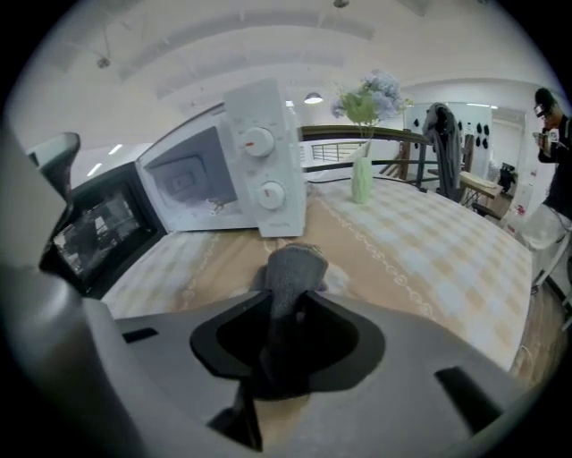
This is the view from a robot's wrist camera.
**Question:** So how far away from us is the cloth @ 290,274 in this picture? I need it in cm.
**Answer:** 10.7 cm.

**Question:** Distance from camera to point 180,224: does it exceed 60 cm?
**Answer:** No.

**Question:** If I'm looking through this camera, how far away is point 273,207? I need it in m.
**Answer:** 0.197 m.

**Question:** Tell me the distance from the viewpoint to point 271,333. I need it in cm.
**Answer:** 9.4 cm.

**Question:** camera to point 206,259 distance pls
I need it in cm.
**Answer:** 23.5 cm.

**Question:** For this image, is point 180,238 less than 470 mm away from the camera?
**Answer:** Yes.

